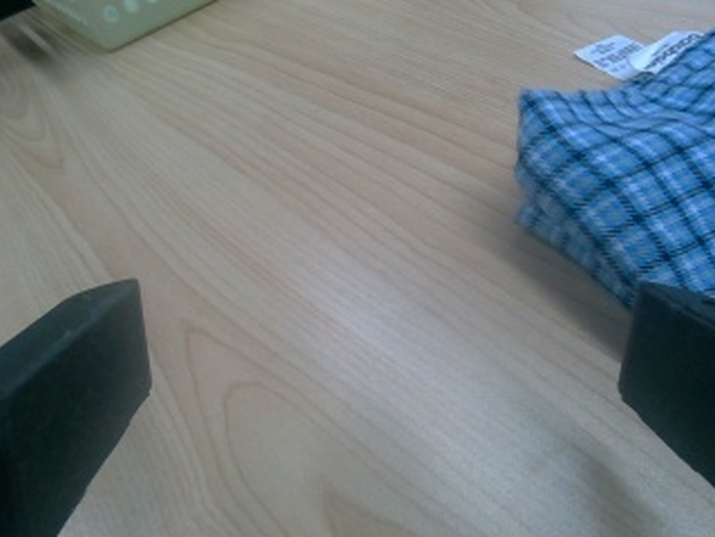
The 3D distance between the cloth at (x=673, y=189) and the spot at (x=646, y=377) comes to 6 centimetres.
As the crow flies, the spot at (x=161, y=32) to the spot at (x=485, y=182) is 27 centimetres.
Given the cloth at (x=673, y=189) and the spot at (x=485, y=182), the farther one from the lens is the spot at (x=485, y=182).
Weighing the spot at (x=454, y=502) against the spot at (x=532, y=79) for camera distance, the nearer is the spot at (x=454, y=502).
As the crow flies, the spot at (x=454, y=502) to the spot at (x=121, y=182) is 19 centimetres.
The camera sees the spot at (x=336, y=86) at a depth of 24 centimetres.
